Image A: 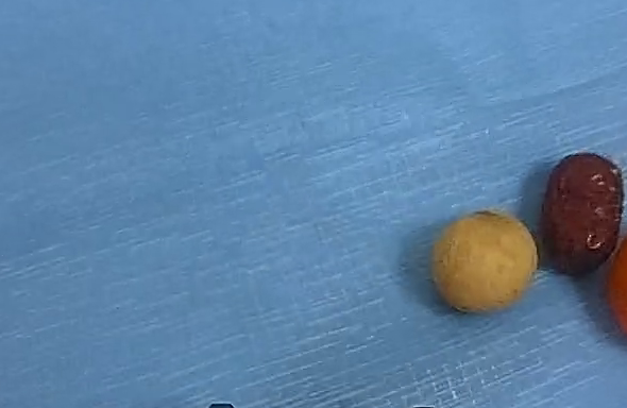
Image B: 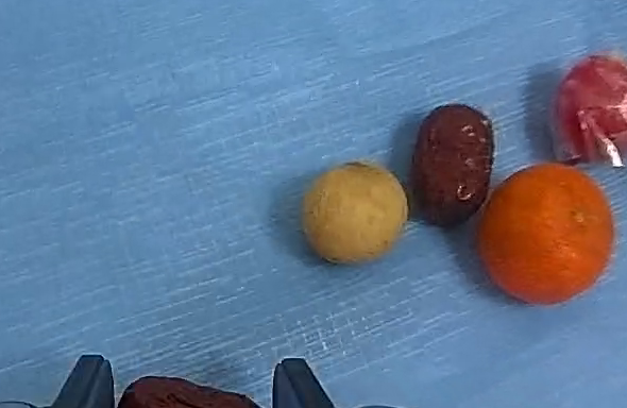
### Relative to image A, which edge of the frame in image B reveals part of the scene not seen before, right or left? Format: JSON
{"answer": "right"}

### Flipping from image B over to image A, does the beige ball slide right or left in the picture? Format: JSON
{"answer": "right"}

